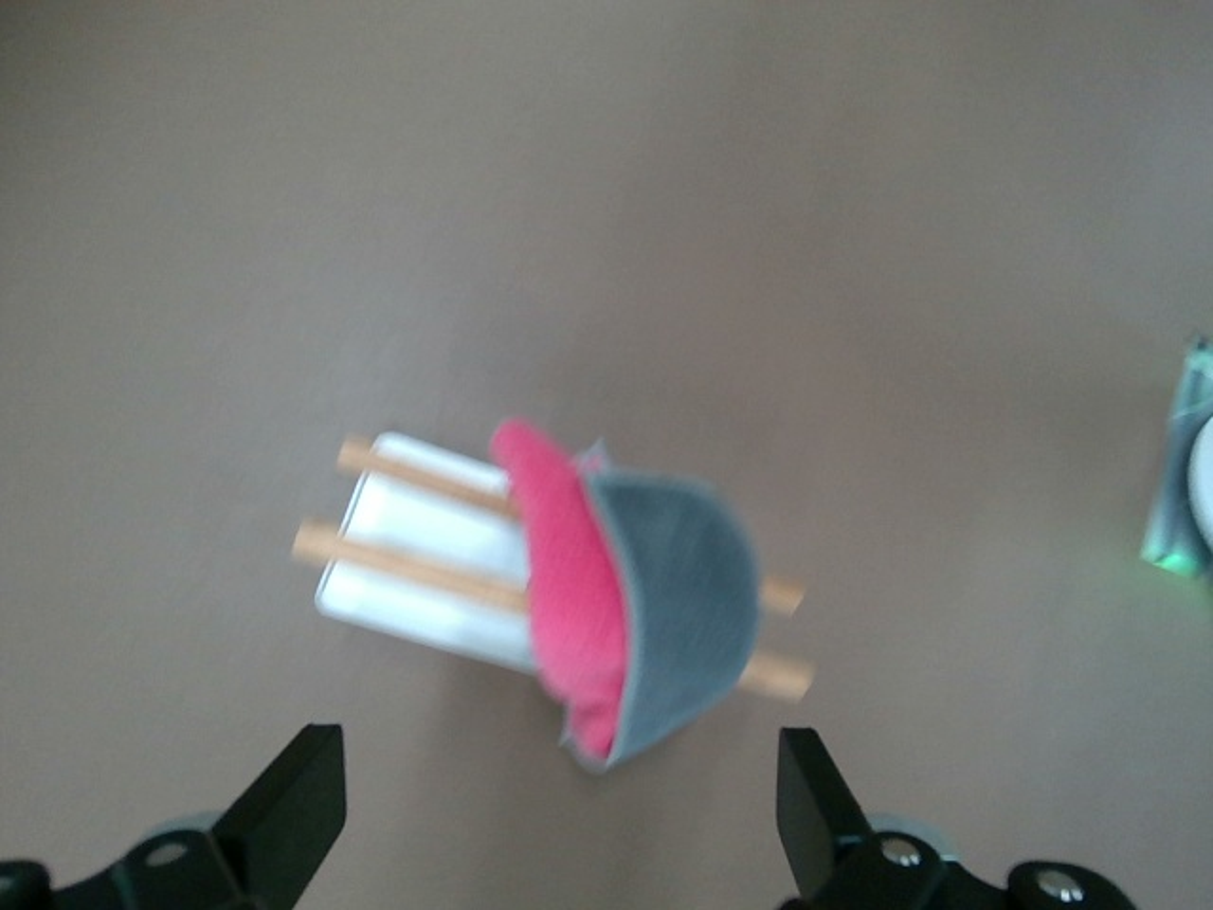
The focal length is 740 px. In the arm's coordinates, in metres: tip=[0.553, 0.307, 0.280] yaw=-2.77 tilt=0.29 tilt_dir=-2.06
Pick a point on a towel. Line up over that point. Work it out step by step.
Towel: pixel (645, 598)
Where the gripper would land: (493, 616)
Gap right in the picture: about 0.056 m
Gap up in the picture: about 0.019 m
Picture right, in the arm's axes = (cos(yaw), sin(yaw)) = (cos(-2.77), sin(-2.77)) = (-0.932, -0.363)
Picture up, in the arm's axes = (-sin(yaw), cos(yaw)) = (0.363, -0.932)
Move = gap right * picture right + gap up * picture up = 0.056 * (-0.932, -0.363) + 0.019 * (0.363, -0.932) = (-0.045, -0.038) m
Goal = tip + move = (0.553, 0.307) + (-0.045, -0.038) = (0.508, 0.269) m
Length of the move = sqrt((-0.045)^2 + (-0.038)^2) = 0.059 m
Lined up already (within 0.02 m)? 0.059 >= 0.02, so no
